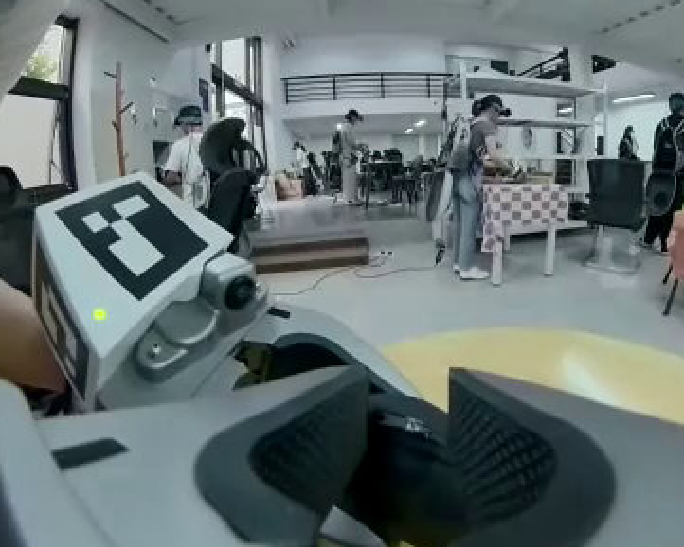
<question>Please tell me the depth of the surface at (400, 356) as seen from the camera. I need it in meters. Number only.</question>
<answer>0.348</answer>
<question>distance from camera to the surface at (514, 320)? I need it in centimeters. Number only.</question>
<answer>141.1</answer>
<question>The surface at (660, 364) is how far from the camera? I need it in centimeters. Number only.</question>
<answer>19.4</answer>
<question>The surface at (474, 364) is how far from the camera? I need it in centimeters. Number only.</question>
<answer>30.1</answer>
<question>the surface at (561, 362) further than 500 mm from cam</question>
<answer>no</answer>
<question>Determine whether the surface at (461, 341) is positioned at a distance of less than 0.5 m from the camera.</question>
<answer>yes</answer>
